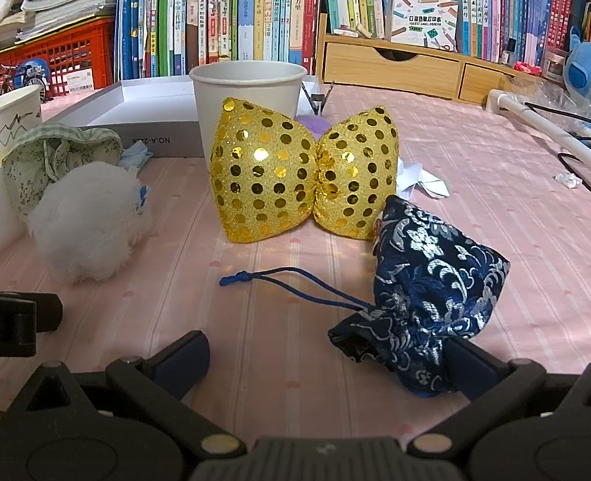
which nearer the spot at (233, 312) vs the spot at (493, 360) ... spot at (493, 360)
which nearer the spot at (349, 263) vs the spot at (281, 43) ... spot at (349, 263)
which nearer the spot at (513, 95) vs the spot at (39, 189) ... spot at (39, 189)
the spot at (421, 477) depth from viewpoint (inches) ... 1.7
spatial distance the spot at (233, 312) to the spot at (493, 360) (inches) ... 4.7
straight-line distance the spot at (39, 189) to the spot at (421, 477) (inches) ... 10.6
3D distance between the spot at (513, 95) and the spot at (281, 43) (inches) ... 16.5
